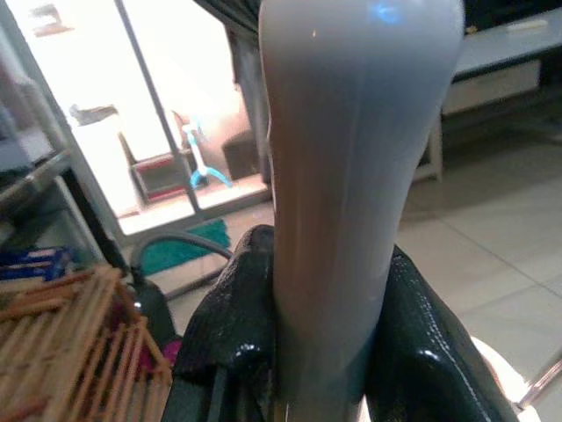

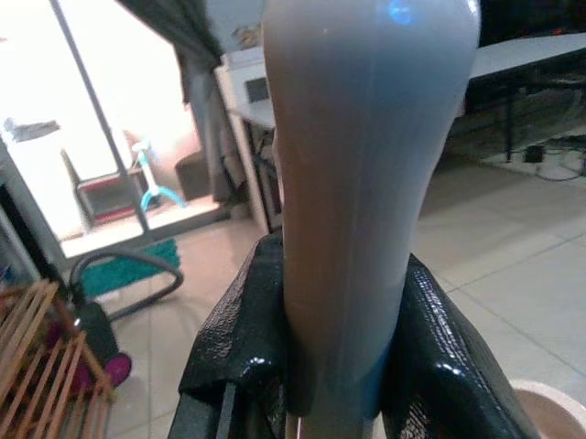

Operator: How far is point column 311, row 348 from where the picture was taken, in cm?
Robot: around 6.3cm
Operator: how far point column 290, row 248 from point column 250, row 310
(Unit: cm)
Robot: around 1.2cm
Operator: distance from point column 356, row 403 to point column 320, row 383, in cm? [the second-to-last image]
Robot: around 1.0cm
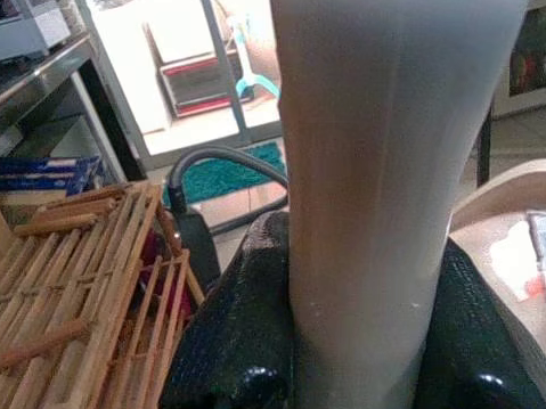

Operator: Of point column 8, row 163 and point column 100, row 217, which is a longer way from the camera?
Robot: point column 8, row 163
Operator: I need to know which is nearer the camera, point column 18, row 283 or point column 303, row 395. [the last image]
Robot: point column 303, row 395
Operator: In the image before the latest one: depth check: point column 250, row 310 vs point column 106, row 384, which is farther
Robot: point column 106, row 384
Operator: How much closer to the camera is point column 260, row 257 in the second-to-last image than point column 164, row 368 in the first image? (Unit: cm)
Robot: 91.8cm
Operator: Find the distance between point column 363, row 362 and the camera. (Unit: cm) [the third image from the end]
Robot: around 6.5cm
